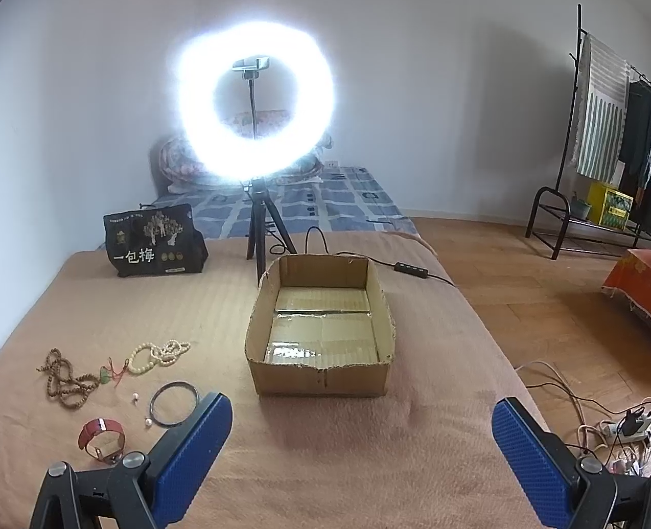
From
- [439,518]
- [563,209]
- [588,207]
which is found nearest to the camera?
[439,518]

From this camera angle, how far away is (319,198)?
1151mm

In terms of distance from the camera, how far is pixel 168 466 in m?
0.062

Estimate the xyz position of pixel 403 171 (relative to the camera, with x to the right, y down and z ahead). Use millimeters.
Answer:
(462, -578, 1828)

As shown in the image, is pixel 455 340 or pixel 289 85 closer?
pixel 455 340

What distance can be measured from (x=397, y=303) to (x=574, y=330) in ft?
3.127

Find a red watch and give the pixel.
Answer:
(101,437)

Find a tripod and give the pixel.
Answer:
[255,101]

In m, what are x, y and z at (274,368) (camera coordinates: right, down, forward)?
(-0.055, 0.109, 0.317)

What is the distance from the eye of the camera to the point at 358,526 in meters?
0.212

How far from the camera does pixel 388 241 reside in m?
0.757

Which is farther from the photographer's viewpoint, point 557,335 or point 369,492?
point 557,335

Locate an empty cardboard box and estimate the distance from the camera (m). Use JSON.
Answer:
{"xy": [321, 326], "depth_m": 0.467}

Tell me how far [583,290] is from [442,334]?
1.336 m

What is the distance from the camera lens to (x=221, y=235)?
0.835 m

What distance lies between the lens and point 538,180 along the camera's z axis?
1.820m

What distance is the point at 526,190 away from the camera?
1.859m

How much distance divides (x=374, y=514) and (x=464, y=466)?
11.1 centimetres

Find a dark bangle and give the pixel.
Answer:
(174, 403)

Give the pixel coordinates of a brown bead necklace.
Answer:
(63, 377)

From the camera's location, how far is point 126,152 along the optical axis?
38.14 inches

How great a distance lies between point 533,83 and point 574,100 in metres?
0.408

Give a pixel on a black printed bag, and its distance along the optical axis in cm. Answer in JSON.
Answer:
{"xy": [153, 247], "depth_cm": 60.5}
